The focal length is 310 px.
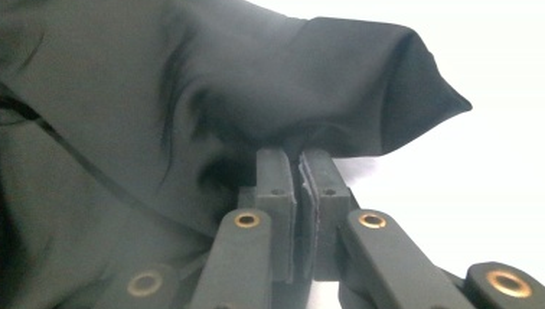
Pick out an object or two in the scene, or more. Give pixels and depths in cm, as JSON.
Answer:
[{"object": "cloth", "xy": [195, 87], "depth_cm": 12.7}]

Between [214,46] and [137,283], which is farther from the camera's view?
[214,46]

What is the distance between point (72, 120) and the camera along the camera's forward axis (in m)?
0.14

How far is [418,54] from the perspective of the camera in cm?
12.2

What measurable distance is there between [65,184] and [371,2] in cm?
22.9

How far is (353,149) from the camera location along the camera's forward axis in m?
0.13

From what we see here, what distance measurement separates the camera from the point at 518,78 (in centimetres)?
19.0

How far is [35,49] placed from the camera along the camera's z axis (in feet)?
0.51

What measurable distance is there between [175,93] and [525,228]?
16.7 centimetres

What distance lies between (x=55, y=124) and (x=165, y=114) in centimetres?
5.6

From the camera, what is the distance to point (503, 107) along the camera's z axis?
0.18m

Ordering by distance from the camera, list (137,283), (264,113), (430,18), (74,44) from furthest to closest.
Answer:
(430,18) > (74,44) > (264,113) > (137,283)

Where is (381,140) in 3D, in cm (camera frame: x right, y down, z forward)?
(4.7, -0.6, 13.6)

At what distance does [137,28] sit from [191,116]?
6.0cm

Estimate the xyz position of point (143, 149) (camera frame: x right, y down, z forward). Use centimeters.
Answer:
(-5.8, -0.2, 13.8)

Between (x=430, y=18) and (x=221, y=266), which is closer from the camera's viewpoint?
(x=221, y=266)

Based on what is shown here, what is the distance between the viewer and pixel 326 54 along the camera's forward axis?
13.2cm

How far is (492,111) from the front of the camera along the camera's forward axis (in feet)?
0.59
